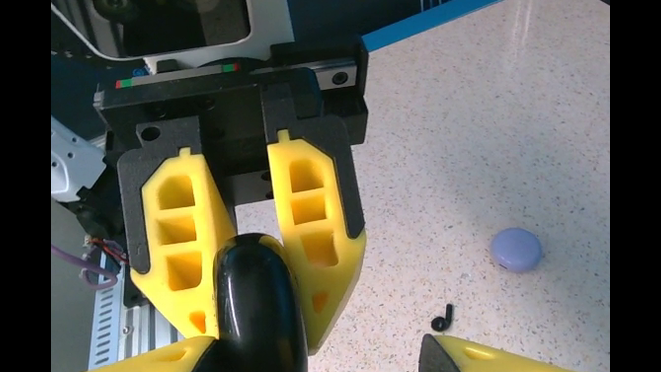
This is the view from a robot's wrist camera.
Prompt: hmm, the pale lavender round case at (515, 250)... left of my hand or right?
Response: right

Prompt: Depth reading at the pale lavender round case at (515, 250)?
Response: approximately 0.397 metres

